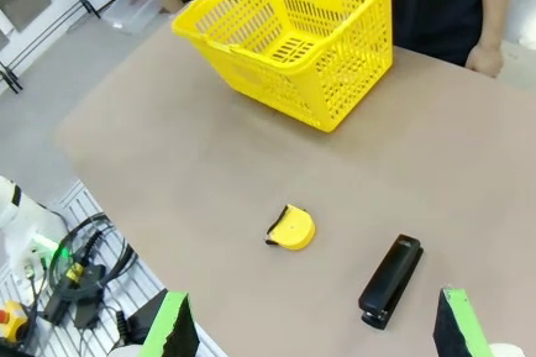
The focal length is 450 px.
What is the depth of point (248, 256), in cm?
65.0
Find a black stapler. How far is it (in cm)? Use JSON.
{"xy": [378, 300], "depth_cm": 50.1}
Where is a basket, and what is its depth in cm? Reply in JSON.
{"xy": [297, 37], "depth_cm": 92.5}
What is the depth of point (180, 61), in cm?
104.5
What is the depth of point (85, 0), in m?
3.97
